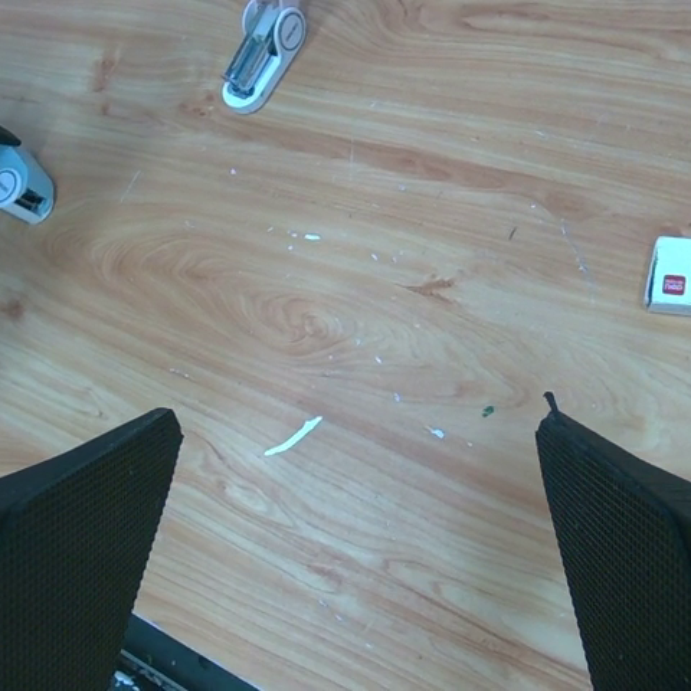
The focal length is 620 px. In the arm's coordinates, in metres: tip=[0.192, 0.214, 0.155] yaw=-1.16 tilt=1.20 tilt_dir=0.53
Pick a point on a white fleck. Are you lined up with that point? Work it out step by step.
White fleck: at (311, 423)
Spot straight below the gripper: (459, 478)
Gap right in the picture ≈ -0.072 m
Gap up in the picture ≈ 0.028 m
Picture right, in the arm's axes = (cos(yaw), sin(yaw)) = (cos(-1.16), sin(-1.16)) = (0.399, -0.917)
Picture up, in the arm's axes = (-sin(yaw), cos(yaw)) = (0.917, 0.399)
Move = gap right × picture right + gap up × picture up = -0.072 × (0.399, -0.917) + 0.028 × (0.917, 0.399) = (-0.003, 0.077) m
New position = tip + move = (0.192, 0.214) + (-0.003, 0.077) = (0.189, 0.291) m
Length of the move = √((-0.003)² + 0.077²) = 0.077 m
Lined up (within 0.02 m)? 0.077 ≥ 0.02, so no
